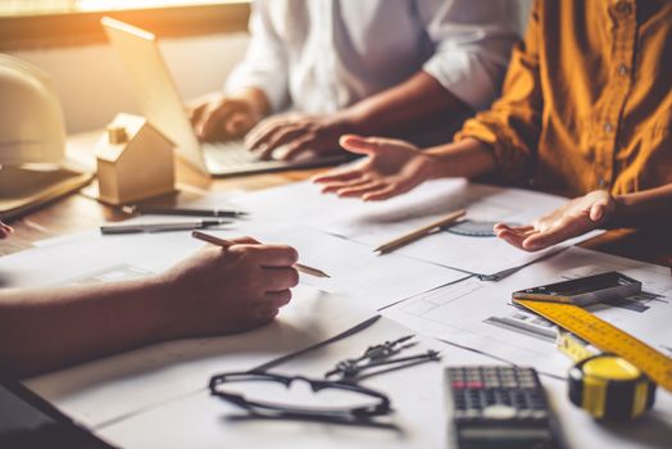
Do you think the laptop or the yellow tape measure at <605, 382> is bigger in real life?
The laptop.
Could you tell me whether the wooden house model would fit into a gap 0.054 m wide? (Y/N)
N.
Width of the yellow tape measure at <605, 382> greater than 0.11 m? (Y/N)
N.
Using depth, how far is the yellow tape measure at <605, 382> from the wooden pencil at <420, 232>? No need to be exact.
0.5 m.
